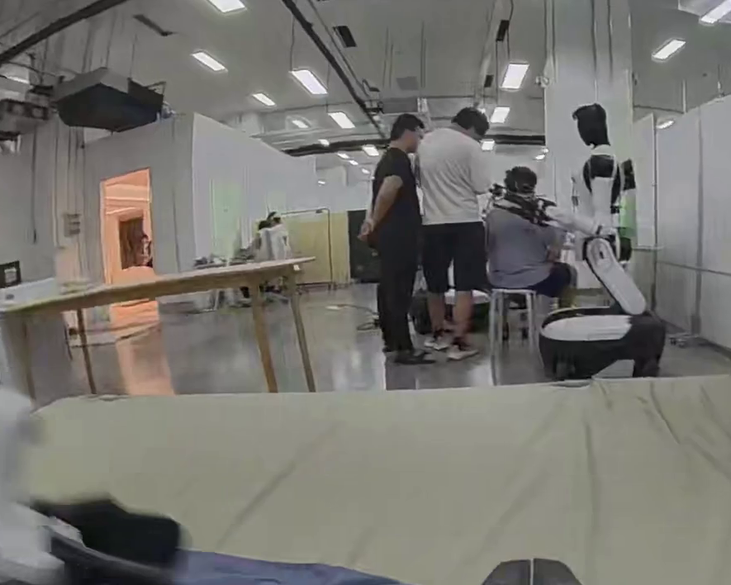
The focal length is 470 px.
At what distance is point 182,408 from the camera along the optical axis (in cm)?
114.3

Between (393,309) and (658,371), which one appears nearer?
(658,371)

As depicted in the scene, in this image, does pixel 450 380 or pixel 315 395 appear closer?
pixel 315 395

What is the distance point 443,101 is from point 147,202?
216.72 inches

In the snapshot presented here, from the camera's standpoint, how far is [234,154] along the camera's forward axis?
26.560ft

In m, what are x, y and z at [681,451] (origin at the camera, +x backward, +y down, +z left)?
(-0.576, 0.243, -0.479)

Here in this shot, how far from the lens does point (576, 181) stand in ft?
7.915

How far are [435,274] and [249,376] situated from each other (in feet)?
5.283

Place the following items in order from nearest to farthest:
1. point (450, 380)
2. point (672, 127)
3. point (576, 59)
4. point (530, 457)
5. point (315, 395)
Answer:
point (530, 457)
point (315, 395)
point (450, 380)
point (672, 127)
point (576, 59)

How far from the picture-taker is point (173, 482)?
73.0 centimetres

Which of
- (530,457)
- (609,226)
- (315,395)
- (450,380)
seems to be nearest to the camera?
(530,457)

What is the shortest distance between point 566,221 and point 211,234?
6.399 metres

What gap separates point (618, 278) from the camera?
2.308 m

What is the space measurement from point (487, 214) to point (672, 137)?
1.781 meters

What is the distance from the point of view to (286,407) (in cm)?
106.9

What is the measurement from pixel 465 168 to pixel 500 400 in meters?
2.164

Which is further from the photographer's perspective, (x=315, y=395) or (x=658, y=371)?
(x=658, y=371)

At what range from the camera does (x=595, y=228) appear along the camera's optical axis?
85.73 inches

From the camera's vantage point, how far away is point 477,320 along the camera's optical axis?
332.3 centimetres

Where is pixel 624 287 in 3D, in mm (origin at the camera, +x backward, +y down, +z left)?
(-2298, -56, -1402)

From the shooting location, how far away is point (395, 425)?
2.891 feet

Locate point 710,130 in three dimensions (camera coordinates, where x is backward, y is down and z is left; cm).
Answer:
(-250.6, -124.2, -222.9)

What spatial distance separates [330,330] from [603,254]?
3.006m
